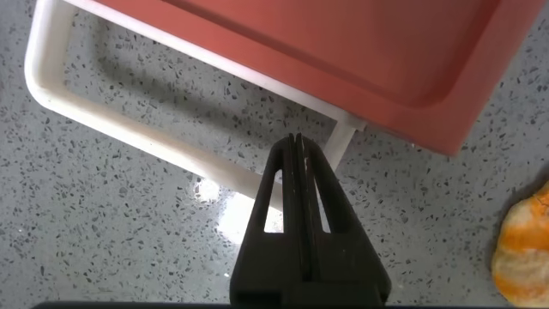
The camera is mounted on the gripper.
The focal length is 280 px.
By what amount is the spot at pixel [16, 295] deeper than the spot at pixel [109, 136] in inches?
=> Around 1.2 in.
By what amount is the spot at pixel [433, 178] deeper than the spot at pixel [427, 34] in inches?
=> Around 3.2 in.
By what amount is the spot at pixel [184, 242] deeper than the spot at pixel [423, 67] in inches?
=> Around 4.0 in.
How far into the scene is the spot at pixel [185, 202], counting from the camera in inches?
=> Around 7.1 in.
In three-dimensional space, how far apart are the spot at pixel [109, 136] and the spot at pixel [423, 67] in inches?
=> Around 6.9 in.
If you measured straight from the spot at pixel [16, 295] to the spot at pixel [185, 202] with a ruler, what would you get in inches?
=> Around 6.1 in.
